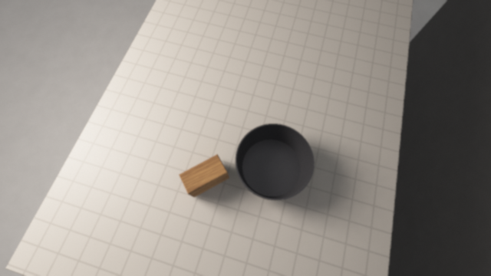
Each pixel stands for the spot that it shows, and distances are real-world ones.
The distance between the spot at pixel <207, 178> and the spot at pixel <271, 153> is 11.8 cm.
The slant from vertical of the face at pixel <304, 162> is 13°.
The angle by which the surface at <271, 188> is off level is 0°.
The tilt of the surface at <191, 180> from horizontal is 0°.
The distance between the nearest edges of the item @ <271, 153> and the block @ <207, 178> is 1.3 cm.
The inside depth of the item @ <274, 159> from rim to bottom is 4.7 cm.
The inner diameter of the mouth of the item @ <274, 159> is 11.2 cm.
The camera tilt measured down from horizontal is 70°.
